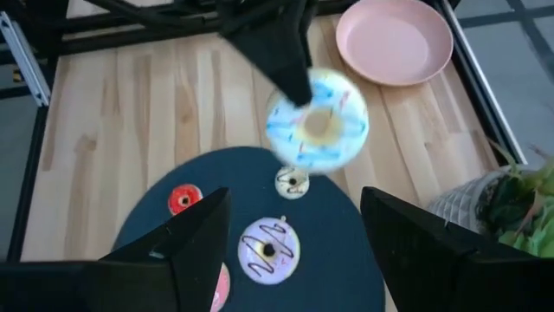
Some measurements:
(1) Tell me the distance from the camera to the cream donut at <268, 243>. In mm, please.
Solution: 375 millimeters.
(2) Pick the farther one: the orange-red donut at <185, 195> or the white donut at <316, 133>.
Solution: The orange-red donut.
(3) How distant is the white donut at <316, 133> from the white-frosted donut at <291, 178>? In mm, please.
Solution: 192 millimeters.
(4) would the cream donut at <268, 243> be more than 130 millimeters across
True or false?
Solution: False.
